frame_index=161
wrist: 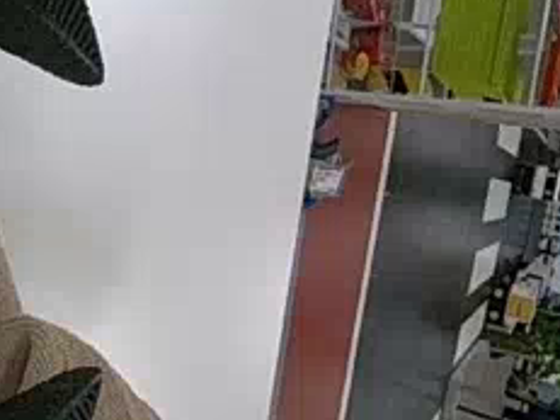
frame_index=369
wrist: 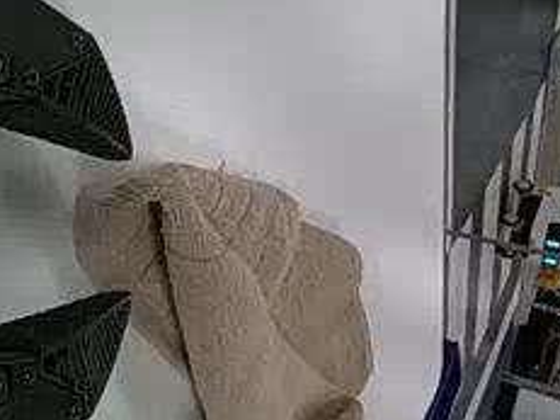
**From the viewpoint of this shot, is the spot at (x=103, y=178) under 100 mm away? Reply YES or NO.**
NO

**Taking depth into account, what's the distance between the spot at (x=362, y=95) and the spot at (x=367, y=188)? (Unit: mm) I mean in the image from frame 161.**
1553 mm

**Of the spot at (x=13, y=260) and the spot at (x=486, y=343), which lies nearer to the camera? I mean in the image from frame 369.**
The spot at (x=13, y=260)

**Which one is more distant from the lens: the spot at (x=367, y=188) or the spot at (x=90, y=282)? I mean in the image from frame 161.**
The spot at (x=367, y=188)

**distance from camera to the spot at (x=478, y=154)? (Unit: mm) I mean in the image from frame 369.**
3973 mm

